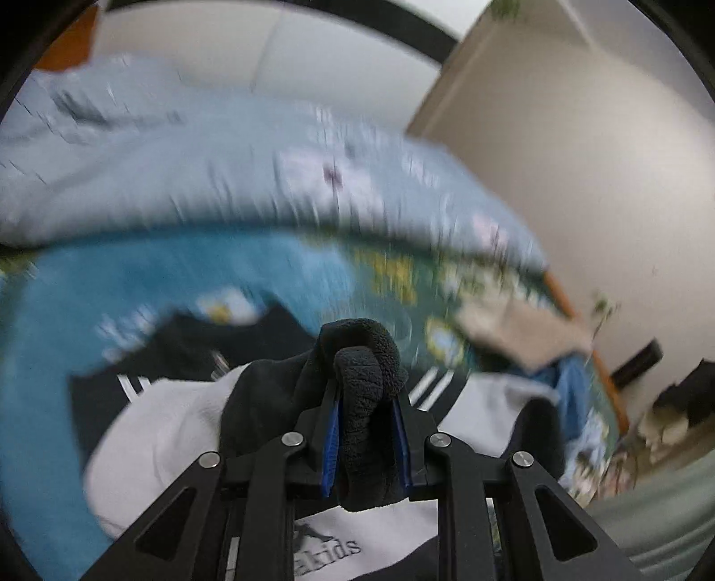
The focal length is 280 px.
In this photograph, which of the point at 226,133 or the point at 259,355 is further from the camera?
the point at 226,133

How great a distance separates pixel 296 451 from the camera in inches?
2.77

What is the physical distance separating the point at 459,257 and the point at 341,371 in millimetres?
586

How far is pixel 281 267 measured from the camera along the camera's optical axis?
1.254 ft

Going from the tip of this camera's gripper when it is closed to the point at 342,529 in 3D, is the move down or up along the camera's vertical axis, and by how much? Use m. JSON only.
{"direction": "down", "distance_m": 0.160}

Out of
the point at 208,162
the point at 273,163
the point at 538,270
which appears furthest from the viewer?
the point at 538,270

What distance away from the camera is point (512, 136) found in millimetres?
1760

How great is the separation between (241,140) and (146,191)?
23.7 cm

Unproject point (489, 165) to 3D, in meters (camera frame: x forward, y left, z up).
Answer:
(2.047, -1.179, 1.372)

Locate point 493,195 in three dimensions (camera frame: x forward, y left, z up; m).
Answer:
(0.954, -0.543, 0.488)

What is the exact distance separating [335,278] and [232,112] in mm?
568

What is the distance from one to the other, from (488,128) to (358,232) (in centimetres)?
250.3

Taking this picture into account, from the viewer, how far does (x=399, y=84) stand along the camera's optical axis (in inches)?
46.85

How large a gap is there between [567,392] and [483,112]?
2.77 meters

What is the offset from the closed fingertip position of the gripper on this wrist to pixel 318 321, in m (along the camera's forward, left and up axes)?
(0.225, 0.055, 0.027)

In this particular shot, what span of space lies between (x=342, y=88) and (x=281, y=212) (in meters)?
1.31

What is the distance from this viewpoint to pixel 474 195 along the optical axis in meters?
0.80

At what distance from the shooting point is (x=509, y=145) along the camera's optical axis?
5.935 feet

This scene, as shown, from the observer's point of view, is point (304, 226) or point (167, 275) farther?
point (304, 226)

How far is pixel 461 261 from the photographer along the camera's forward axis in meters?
0.61

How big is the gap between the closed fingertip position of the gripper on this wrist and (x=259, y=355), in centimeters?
17.4

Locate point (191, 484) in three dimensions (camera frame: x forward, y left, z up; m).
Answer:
(0.052, 0.044, -0.045)

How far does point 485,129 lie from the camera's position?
1.98 meters

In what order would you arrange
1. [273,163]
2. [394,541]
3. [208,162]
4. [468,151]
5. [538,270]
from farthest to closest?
1. [468,151]
2. [538,270]
3. [273,163]
4. [208,162]
5. [394,541]

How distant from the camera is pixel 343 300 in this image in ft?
1.30

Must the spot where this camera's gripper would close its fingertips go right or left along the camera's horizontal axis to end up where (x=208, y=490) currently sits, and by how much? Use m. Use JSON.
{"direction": "left", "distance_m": 0.038}

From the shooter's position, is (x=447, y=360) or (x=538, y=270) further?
(x=538, y=270)
